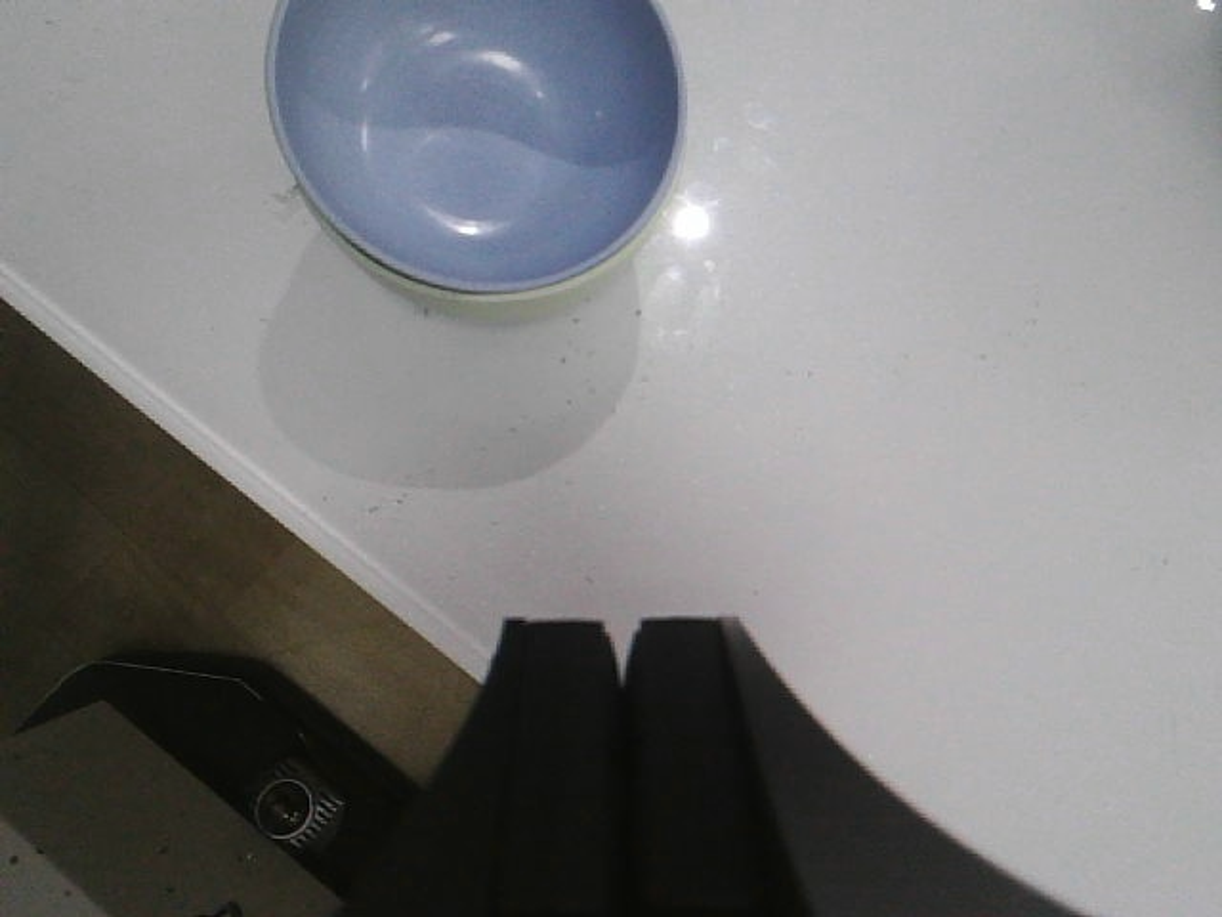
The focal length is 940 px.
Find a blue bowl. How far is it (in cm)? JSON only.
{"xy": [485, 144], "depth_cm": 36.6}
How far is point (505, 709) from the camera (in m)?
0.094
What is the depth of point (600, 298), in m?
0.370
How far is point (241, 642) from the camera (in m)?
1.019
